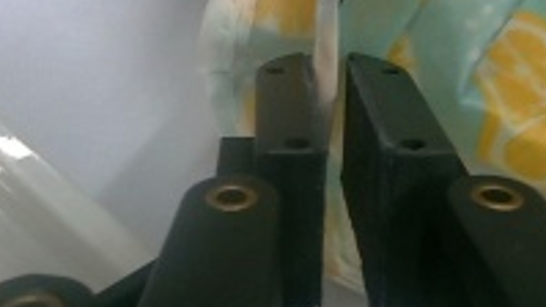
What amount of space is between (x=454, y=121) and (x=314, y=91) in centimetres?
3.4

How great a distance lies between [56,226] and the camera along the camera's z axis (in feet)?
0.385

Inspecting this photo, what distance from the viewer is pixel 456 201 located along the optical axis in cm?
7.4

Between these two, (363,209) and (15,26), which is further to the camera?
(15,26)

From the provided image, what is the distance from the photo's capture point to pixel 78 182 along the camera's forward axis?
0.122 metres

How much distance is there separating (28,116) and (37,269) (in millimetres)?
32

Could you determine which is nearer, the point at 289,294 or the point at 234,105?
the point at 289,294

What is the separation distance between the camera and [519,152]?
113mm

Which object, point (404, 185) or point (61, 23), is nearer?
point (404, 185)

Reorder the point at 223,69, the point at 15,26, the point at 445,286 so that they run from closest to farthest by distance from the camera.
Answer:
the point at 445,286
the point at 223,69
the point at 15,26

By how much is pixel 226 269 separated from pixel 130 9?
90 millimetres

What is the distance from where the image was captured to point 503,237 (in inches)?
2.67

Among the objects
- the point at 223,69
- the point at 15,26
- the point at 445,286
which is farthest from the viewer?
the point at 15,26

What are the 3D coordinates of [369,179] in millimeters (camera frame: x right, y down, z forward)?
(14, 4, 86)

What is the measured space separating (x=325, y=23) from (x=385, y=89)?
0.61 inches

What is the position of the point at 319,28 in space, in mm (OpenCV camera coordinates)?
(8, -21, 100)

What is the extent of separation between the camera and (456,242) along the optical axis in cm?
7.2

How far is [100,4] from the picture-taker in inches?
5.35

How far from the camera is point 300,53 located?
4.15 inches

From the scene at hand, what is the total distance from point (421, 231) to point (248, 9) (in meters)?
0.047

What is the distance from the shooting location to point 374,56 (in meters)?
0.111

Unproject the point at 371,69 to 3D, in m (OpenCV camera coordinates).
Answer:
(0.017, -0.014, 0.100)
